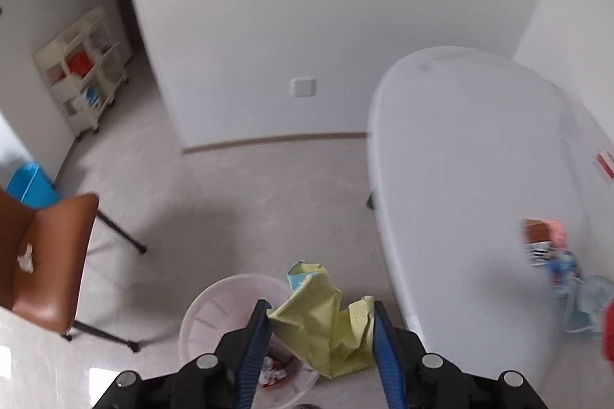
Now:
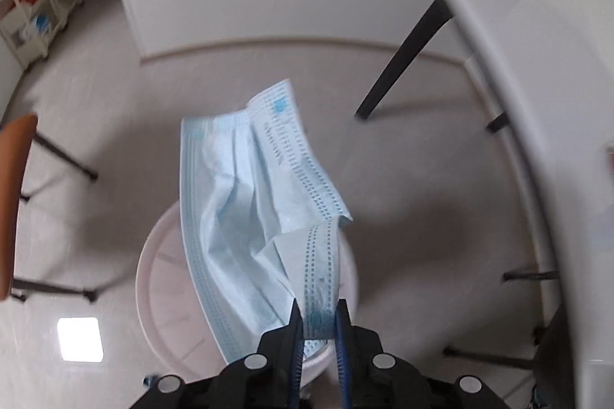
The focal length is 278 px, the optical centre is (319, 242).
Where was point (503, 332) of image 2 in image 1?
hidden
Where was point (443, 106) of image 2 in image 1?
hidden
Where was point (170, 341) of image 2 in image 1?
hidden
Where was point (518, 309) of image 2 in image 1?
hidden
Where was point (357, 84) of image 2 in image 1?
[368, 174]
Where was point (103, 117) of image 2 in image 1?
[151, 199]
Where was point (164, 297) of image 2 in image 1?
[197, 347]
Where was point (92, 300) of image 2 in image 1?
[135, 350]
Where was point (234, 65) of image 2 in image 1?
[262, 160]
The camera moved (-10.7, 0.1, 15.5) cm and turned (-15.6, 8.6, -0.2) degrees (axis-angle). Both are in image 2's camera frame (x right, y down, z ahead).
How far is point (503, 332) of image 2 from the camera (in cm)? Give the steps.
Same point in image 1: hidden, so can't triangulate
Estimated depth ~ 94.5 cm
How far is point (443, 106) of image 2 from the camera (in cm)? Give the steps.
Same point in image 1: hidden, so can't triangulate
Estimated depth ~ 111.7 cm
